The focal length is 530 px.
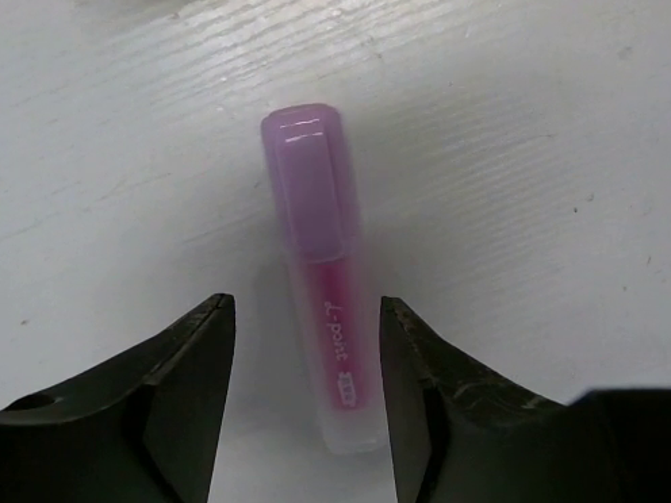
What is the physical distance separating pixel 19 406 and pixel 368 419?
0.136 meters

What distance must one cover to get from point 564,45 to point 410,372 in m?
0.118

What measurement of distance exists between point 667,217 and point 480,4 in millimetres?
91

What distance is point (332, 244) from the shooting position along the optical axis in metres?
0.160

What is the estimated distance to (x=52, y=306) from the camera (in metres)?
0.182

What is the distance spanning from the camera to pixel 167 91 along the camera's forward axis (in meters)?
0.161

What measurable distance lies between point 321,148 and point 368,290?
5.1 cm

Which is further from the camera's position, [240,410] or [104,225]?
[240,410]

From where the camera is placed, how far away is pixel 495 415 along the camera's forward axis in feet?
0.219

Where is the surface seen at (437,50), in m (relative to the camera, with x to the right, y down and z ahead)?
(0.030, -0.060, 0.158)

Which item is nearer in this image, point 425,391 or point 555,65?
point 425,391

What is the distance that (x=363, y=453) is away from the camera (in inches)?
7.86

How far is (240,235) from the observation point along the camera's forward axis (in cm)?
17.5

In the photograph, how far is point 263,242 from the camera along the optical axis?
0.575 ft

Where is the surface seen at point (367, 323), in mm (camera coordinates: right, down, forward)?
(10, 24, 175)

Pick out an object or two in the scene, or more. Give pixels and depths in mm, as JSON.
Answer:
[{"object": "pink marker", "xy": [314, 230], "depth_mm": 159}]

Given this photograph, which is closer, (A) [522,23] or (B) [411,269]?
(A) [522,23]

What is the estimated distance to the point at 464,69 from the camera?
0.159 metres
